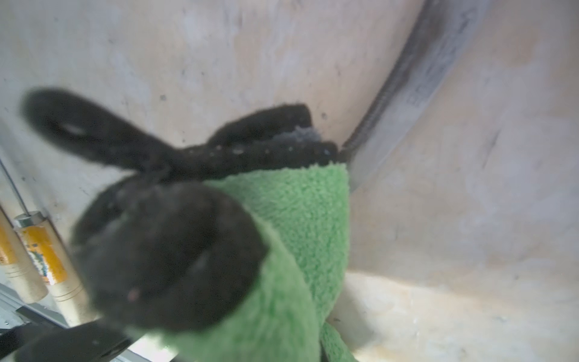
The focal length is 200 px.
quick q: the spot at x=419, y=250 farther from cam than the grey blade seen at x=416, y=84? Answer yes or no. Yes.
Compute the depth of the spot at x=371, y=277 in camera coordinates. 0.100 metres.
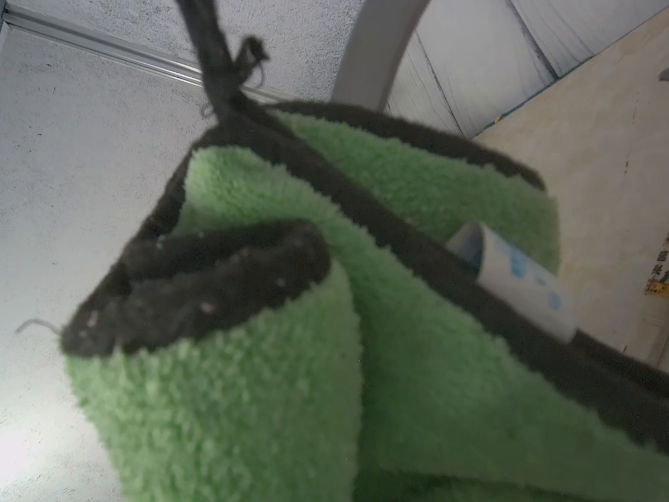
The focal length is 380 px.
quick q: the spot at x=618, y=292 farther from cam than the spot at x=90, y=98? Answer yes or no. No.
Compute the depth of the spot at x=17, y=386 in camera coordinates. 0.610 metres.
